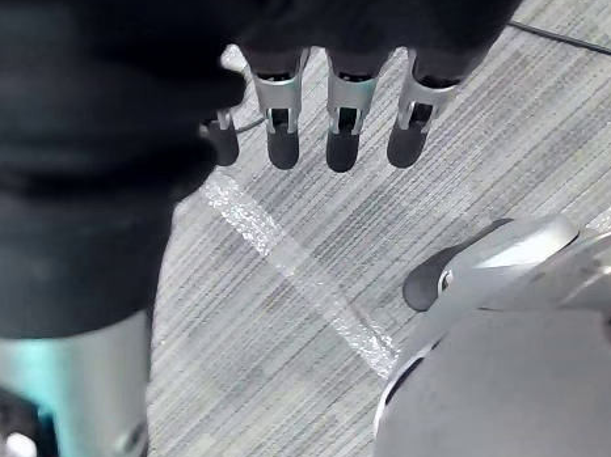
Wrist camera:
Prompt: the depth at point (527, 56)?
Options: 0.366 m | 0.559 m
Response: 0.559 m

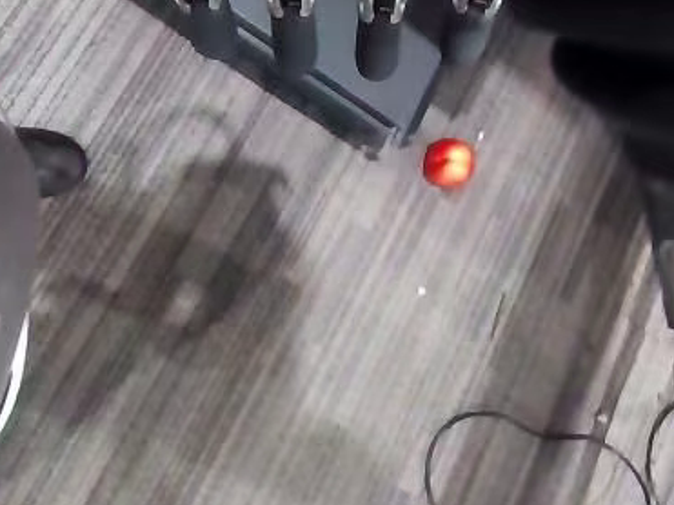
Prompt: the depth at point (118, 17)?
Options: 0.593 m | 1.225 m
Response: 0.593 m

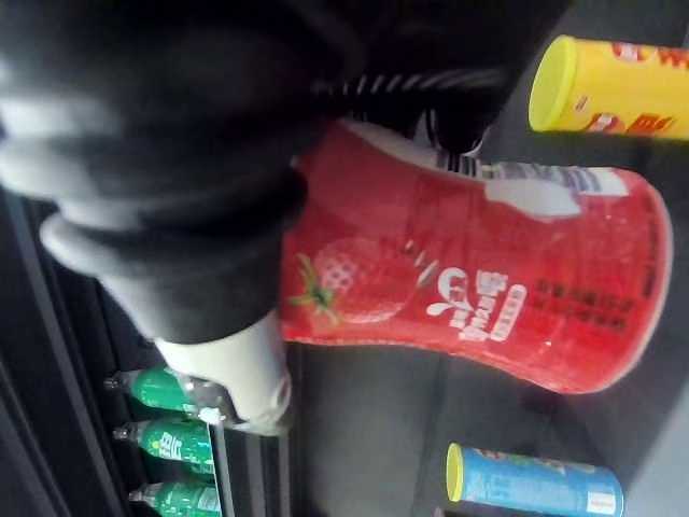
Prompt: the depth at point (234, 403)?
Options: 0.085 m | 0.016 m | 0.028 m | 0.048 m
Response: 0.085 m

